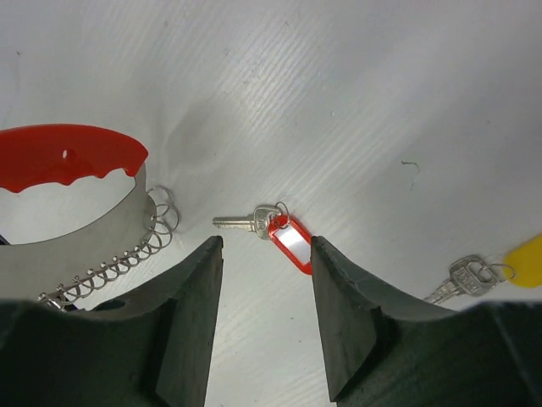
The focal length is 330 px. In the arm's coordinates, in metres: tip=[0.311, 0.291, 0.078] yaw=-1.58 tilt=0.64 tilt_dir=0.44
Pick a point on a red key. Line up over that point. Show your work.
Red key: at (290, 236)
Spot straight below the gripper: (299, 199)
Gap right in the picture ≈ -0.005 m
Gap up in the picture ≈ -0.027 m
Picture right, in the arm's axes = (cos(yaw), sin(yaw)) = (cos(-1.58), sin(-1.58)) = (-0.009, -1.000)
Picture up, in the arm's axes = (-sin(yaw), cos(yaw)) = (1.000, -0.009)
Move = gap right * picture right + gap up * picture up = -0.005 * (-0.009, -1.000) + (-0.027) * (1.000, -0.009) = (-0.027, 0.005) m
Goal = tip + move = (0.311, 0.291) + (-0.027, 0.005) = (0.284, 0.296) m
Distance to move = sqrt((-0.027)^2 + 0.005^2) = 0.027 m
Lined up before moving (within 0.02 m)? 0.027 >= 0.02, so no
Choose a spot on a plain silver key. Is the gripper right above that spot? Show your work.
Plain silver key: at (257, 222)
Spot straight below the gripper: (299, 199)
Gap right in the picture ≈ -0.028 m
Gap up in the picture ≈ -0.019 m
Picture right, in the arm's axes = (cos(yaw), sin(yaw)) = (cos(-1.58), sin(-1.58)) = (-0.009, -1.000)
Picture up, in the arm's axes = (-sin(yaw), cos(yaw)) = (1.000, -0.009)
Move = gap right * picture right + gap up * picture up = -0.028 * (-0.009, -1.000) + (-0.019) * (1.000, -0.009) = (-0.019, 0.028) m
Goal = tip + move = (0.311, 0.291) + (-0.019, 0.028) = (0.292, 0.319) m
Distance to move = sqrt((-0.019)^2 + 0.028^2) = 0.034 m
Lined up (within 0.02 m)? 0.034 >= 0.02, so no
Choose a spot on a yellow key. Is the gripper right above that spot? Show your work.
Yellow key: at (523, 259)
Spot straight below the gripper: (299, 199)
Gap right in the picture ≈ 0.127 m
Gap up in the picture ≈ -0.021 m
Picture right, in the arm's axes = (cos(yaw), sin(yaw)) = (cos(-1.58), sin(-1.58)) = (-0.009, -1.000)
Picture up, in the arm's axes = (-sin(yaw), cos(yaw)) = (1.000, -0.009)
Move = gap right * picture right + gap up * picture up = 0.127 * (-0.009, -1.000) + (-0.021) * (1.000, -0.009) = (-0.022, -0.127) m
Goal = tip + move = (0.311, 0.291) + (-0.022, -0.127) = (0.289, 0.164) m
Distance to move = sqrt((-0.022)^2 + (-0.127)^2) = 0.129 m
Lined up (within 0.02 m)? 0.129 >= 0.02, so no
